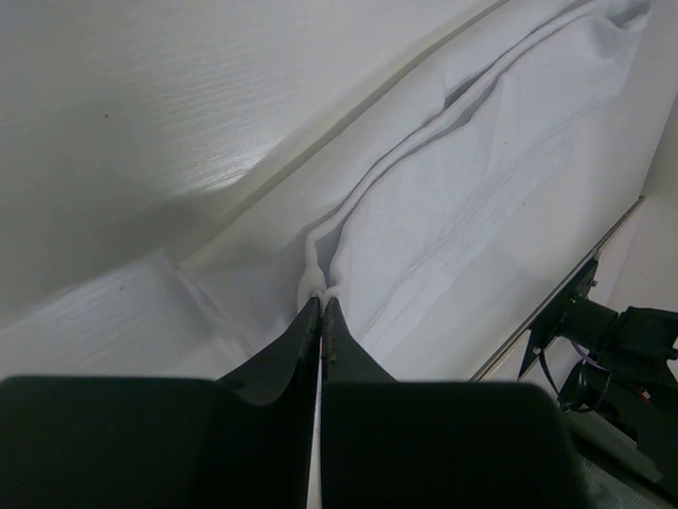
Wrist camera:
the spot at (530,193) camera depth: 0.35 m
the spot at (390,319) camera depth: 0.26 m
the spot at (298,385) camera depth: 0.08 m
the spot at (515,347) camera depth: 0.49 m
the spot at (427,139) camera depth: 0.20 m
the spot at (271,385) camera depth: 0.07 m
